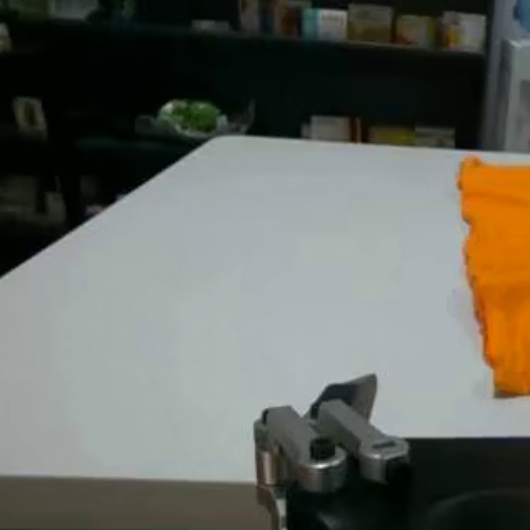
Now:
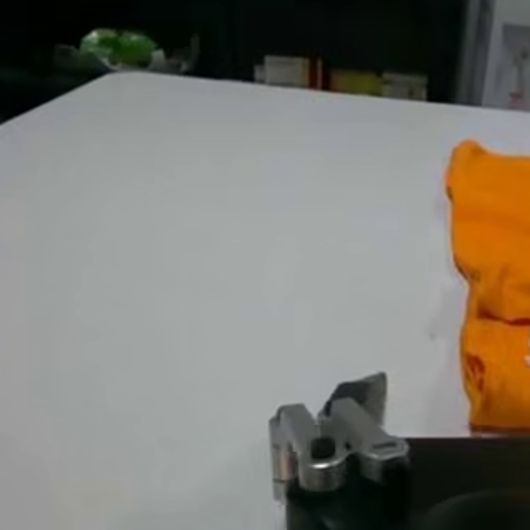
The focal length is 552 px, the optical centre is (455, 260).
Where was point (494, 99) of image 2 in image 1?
[515, 145]
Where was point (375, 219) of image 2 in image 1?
[413, 229]
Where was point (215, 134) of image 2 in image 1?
[297, 178]
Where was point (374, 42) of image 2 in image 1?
[407, 100]
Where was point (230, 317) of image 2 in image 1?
[326, 283]
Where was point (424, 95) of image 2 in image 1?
[452, 144]
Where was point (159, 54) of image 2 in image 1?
[222, 118]
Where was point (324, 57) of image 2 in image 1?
[362, 115]
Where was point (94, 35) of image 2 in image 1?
[169, 106]
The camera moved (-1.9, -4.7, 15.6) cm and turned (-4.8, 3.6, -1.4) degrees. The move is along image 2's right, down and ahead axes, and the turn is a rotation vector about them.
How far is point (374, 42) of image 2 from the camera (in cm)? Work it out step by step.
Match in image 1: (407, 100)
Lens distortion: small
With the camera's turn undone = (407, 100) rotated by (4.8, -3.6, 1.4) degrees = (375, 45)
Shift in y = 45 - 42 = 3 px, too small to triangulate
Depth by eye ≈ 179.8 cm
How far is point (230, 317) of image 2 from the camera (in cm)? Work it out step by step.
Match in image 1: (326, 283)
Lens distortion: small
With the camera's turn undone = (326, 283) rotated by (4.8, -3.6, 1.4) degrees = (289, 233)
Shift in y = 233 - 317 = -84 px
Pixels from centre = 233 - 260 = -27 px
Depth = (focal length * move down - pixels from centre * move ahead) / shift = (552 * (-4.7) - (-27) * 15.6) / (-84) = (-2594.4 - (-421.2)) / (-84) = -2173.2 / (-84) = 25.9 cm
